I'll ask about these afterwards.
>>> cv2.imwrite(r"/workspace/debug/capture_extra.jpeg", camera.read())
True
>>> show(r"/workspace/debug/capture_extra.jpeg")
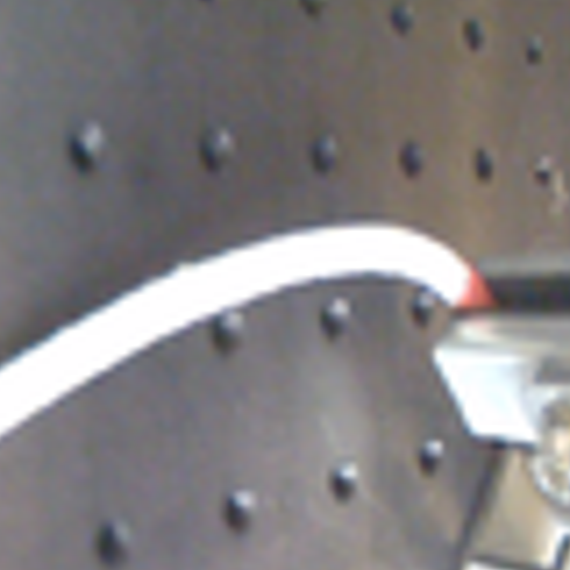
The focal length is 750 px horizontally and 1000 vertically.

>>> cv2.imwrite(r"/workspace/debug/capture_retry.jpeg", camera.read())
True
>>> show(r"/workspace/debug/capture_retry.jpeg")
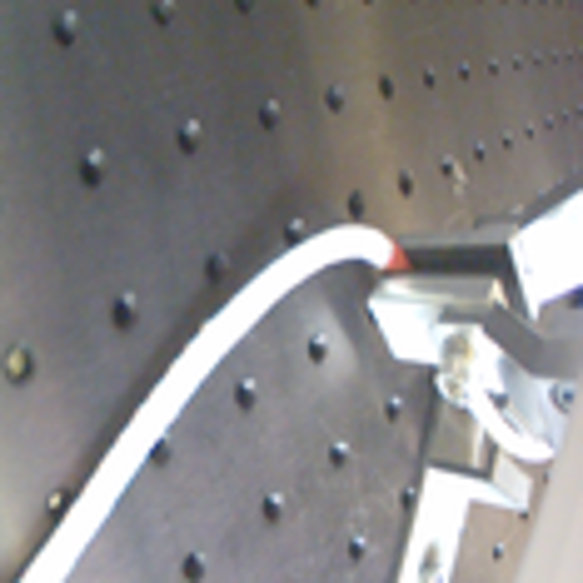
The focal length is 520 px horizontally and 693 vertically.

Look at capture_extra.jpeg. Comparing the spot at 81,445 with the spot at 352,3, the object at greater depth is the spot at 352,3.
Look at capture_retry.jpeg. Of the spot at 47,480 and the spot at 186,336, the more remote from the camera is the spot at 186,336.
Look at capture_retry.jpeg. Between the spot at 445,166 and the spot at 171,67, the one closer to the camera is the spot at 171,67.
